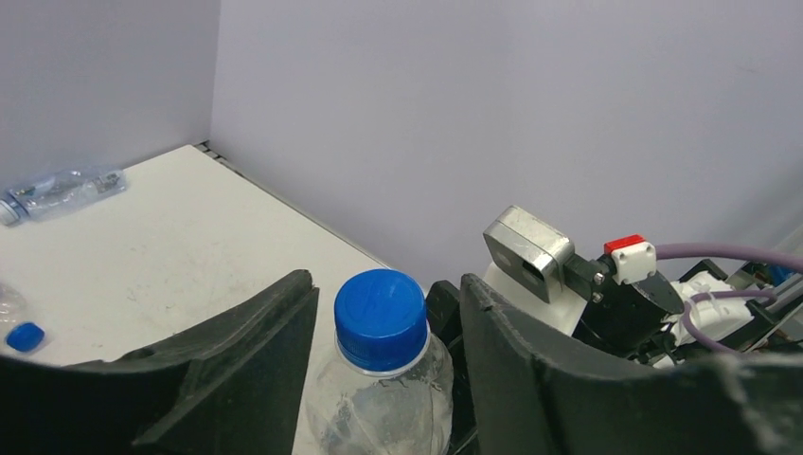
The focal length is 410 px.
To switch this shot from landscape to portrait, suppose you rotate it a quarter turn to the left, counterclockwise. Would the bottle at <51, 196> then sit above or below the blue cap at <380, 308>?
Below

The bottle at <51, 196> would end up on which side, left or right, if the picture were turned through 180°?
Right

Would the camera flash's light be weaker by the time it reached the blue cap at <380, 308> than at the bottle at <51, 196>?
No

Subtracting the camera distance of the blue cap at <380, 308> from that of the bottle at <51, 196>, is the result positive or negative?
Positive

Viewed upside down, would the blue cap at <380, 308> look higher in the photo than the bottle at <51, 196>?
Yes

